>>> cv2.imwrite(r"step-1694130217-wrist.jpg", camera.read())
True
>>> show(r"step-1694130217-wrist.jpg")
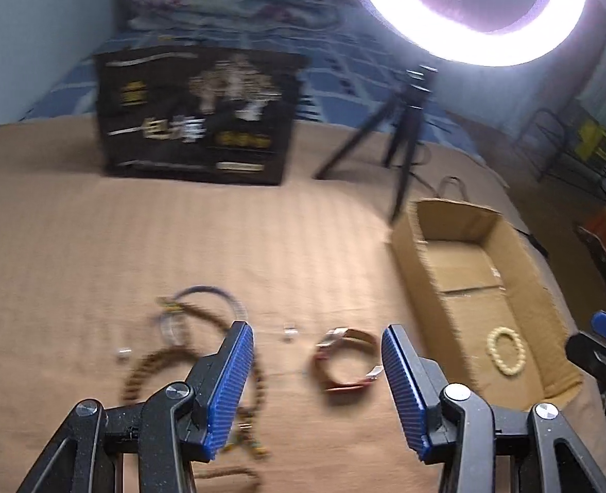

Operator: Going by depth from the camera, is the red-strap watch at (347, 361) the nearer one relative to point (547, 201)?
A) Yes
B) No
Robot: A
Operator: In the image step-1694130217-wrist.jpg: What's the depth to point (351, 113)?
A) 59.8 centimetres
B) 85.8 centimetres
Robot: A
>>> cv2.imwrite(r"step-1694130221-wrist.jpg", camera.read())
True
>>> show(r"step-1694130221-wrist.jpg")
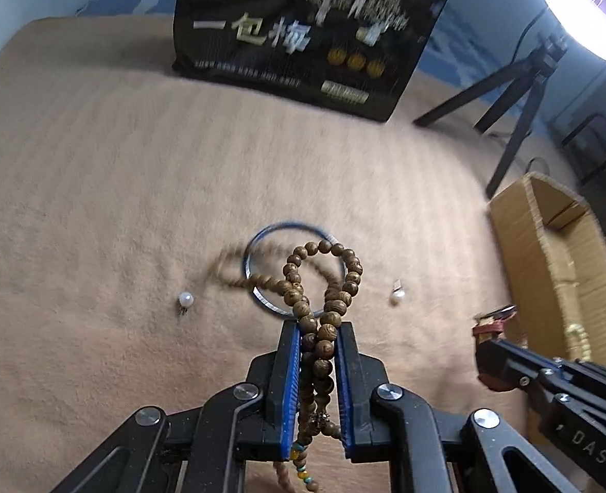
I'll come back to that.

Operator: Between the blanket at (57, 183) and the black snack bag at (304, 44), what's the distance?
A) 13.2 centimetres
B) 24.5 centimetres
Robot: B
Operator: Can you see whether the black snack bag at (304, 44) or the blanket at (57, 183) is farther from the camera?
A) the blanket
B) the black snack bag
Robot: B
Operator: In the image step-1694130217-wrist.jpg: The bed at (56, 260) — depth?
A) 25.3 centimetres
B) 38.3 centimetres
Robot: A
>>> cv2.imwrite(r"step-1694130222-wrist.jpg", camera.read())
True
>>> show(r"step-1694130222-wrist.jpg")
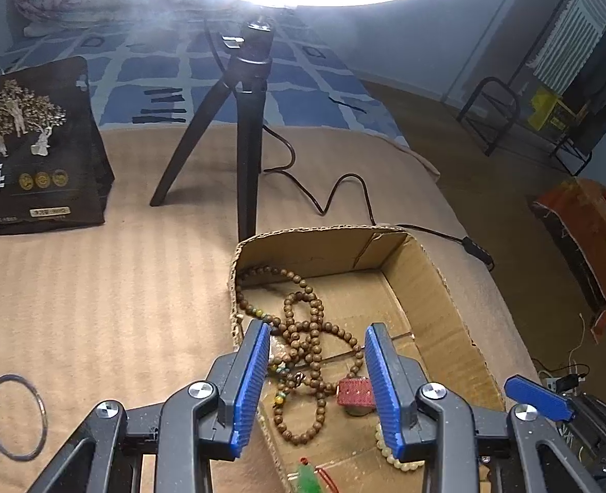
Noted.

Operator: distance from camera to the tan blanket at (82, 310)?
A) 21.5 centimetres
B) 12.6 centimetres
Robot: A
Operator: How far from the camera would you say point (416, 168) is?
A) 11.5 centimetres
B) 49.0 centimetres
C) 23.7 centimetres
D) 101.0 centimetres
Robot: B
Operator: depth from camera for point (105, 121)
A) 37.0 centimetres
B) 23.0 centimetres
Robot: A
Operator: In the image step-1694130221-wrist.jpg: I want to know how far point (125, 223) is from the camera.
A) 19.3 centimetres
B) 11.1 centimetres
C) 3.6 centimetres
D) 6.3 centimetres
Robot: A
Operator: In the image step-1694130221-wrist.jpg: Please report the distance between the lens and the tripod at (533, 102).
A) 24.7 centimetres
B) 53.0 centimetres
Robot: A
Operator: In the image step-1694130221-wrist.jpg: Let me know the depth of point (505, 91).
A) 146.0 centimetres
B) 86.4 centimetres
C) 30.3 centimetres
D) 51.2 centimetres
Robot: C
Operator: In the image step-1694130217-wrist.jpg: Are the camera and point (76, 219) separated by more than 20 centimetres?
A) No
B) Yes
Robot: B
